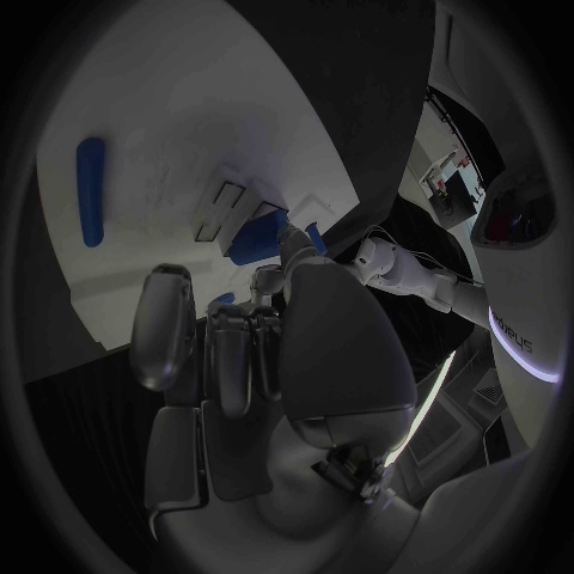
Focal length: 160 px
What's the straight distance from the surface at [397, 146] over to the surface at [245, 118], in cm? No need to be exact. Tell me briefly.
Roughly 22 centimetres.
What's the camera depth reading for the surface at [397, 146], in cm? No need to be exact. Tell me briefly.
The surface at [397, 146] sits about 16 centimetres away.
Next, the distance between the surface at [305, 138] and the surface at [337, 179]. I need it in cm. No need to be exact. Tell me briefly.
~9 centimetres
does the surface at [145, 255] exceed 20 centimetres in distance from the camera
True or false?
false
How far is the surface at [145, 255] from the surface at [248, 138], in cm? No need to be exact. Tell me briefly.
They're about 11 centimetres apart.
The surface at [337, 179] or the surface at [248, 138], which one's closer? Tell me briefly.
The surface at [248, 138] is nearer.
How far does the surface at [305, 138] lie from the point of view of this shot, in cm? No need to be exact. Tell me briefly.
10 centimetres or so.
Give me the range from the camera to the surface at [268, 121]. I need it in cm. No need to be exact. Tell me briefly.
Roughly 8 centimetres.
